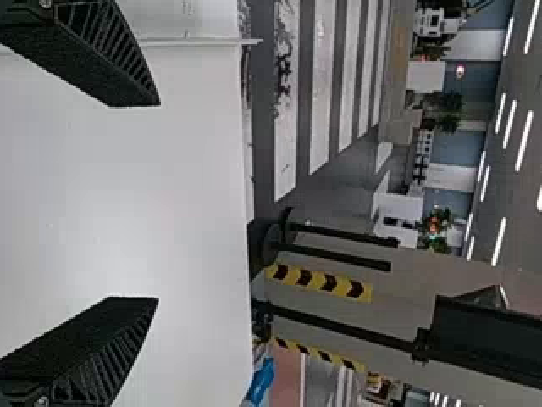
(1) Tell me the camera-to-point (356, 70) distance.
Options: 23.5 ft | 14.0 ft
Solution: 14.0 ft
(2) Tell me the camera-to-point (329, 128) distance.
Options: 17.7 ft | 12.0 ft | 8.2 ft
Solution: 12.0 ft
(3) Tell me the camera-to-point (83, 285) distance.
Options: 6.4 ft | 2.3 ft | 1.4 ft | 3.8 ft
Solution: 1.4 ft
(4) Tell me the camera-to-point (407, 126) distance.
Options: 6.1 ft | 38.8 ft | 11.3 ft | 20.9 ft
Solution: 20.9 ft
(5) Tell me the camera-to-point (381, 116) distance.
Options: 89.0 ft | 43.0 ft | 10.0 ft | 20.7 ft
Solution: 20.7 ft
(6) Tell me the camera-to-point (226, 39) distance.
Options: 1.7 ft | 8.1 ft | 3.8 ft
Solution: 1.7 ft
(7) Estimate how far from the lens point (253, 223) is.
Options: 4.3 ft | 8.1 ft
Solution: 8.1 ft
